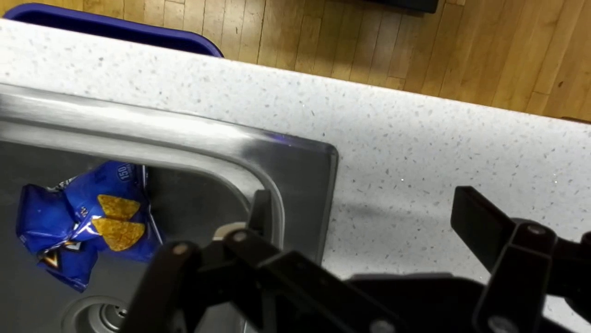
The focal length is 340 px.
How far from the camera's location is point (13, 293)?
41.6cm

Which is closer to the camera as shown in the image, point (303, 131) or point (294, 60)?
point (303, 131)

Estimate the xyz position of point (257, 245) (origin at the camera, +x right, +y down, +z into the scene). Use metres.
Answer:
(-0.013, 0.026, 0.108)

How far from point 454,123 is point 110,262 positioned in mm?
404

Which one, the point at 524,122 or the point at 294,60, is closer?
the point at 524,122

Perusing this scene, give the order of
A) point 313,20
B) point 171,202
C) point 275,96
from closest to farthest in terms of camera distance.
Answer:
point 275,96 → point 171,202 → point 313,20

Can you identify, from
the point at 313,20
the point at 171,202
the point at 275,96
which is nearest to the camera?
the point at 275,96

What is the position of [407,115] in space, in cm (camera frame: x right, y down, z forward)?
(7.3, -3.2, 22.7)

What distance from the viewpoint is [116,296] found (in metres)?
0.42

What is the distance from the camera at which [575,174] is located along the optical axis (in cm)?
23.8

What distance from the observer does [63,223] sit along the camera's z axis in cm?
33.7

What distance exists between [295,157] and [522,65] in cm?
112.9

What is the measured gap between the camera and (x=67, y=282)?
0.34 metres

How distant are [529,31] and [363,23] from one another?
50.9 centimetres

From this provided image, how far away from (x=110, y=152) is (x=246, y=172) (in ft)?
0.32

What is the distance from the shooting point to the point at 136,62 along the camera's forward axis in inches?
8.53

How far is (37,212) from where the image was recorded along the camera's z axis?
326 millimetres

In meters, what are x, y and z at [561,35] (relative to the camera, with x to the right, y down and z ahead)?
(0.804, -0.389, 1.031)

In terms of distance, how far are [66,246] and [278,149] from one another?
260mm

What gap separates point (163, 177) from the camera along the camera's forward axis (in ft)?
1.22

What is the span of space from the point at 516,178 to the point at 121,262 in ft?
1.37

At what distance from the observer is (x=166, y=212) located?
15.10 inches
